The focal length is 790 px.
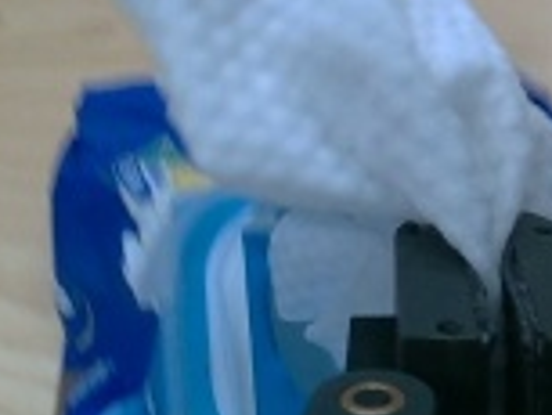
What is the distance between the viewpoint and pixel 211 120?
0.100 meters

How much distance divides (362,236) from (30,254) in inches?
5.68

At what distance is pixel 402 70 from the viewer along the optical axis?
0.303 ft

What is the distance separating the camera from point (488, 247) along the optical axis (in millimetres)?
90

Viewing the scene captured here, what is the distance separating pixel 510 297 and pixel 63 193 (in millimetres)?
125

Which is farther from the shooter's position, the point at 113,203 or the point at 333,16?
the point at 113,203

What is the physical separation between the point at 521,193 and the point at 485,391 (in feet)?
0.106

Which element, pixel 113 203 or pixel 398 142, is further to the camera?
pixel 113 203

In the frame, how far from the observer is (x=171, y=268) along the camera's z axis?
159mm

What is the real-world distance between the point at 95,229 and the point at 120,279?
14 millimetres

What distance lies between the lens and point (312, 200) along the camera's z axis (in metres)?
0.100

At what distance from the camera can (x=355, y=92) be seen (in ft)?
0.310

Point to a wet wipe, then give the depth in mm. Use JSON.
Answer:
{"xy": [319, 27], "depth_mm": 96}

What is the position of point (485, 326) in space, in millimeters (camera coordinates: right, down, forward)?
(21, 12, 78)

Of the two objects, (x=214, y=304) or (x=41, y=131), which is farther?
(x=41, y=131)

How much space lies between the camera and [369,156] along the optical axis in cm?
9.6

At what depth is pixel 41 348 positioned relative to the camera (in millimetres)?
209

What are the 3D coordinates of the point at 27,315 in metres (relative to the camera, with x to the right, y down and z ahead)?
(-0.063, 0.028, 0.217)
